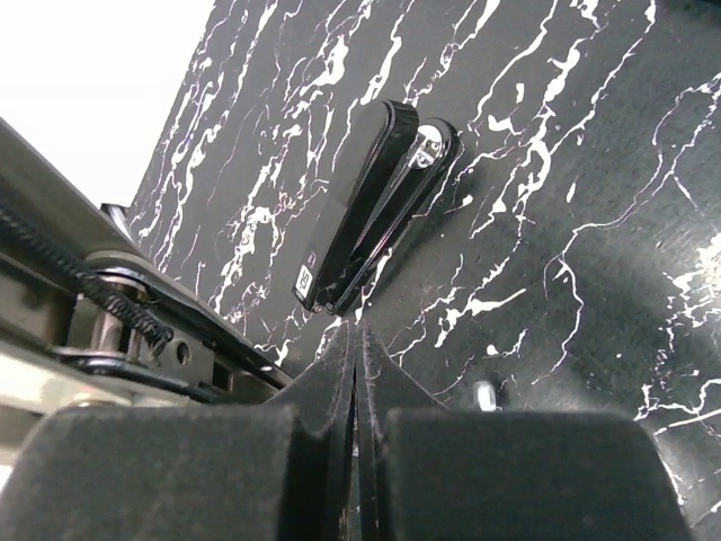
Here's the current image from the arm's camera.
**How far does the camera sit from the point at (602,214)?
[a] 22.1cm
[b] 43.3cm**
a

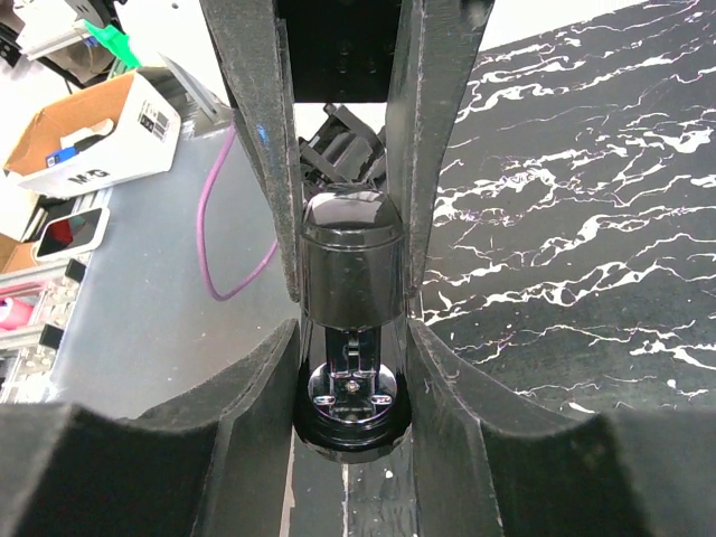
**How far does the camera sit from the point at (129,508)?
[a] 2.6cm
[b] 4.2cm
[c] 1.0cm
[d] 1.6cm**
b

